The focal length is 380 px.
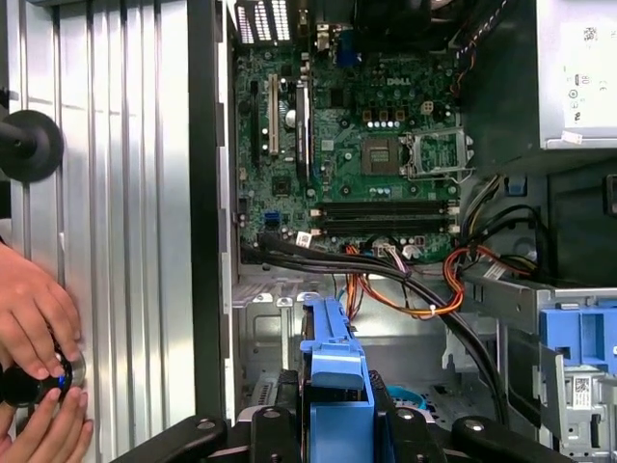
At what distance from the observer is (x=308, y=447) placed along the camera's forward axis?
124 mm

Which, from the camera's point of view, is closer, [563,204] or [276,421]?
[276,421]

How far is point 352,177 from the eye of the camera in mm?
423

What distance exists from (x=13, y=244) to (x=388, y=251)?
1.420 ft

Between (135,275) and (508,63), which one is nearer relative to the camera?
(508,63)

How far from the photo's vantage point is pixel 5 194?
46.6cm

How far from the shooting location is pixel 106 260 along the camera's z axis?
443mm

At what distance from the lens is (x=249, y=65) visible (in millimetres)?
423

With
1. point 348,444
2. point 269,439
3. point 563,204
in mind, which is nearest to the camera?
point 269,439

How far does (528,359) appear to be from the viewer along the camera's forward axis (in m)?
0.291

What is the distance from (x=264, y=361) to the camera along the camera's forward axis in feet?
1.431

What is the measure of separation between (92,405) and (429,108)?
1.683 feet

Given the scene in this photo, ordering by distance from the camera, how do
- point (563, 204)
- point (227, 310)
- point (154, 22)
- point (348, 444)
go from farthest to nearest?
point (154, 22) > point (563, 204) > point (227, 310) > point (348, 444)

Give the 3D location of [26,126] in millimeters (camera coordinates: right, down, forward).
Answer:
(-324, -125, 433)

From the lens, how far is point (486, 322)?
368mm

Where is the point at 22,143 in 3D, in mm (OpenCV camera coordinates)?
(-314, -102, 413)

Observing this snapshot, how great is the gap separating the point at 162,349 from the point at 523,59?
46.0 cm

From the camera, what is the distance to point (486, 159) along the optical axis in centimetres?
36.8

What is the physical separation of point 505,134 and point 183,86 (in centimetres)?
34.8

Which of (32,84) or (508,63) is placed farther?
(32,84)

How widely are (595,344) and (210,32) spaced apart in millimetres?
357

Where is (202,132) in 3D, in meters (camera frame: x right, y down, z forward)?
(-0.075, -0.073, 0.268)

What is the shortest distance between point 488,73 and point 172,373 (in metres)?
0.464
